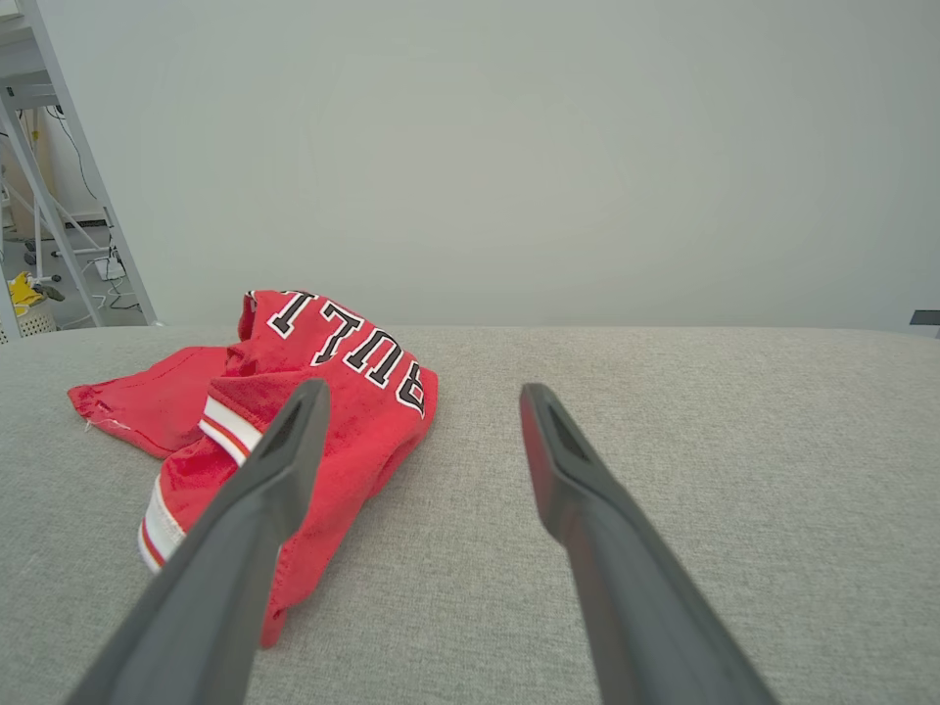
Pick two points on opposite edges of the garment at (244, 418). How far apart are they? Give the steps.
True span ≈ 16.8 cm
Edge pixels: (144, 557), (329, 300)
Span in pixels = √((329 - 144)² + (557 - 300)²) = 317 px
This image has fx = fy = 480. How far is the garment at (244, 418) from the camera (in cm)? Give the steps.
Depth = focal length × true span / span in pixels = 480 × 16.8 / 317 = 25.4 cm
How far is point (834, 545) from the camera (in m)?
0.224
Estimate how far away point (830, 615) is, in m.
0.196
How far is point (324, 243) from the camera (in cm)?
72.7
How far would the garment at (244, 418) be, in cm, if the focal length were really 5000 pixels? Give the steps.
Depth = focal length × true span / span in pixels = 5000 × 16.8 / 317 = 265.0 cm
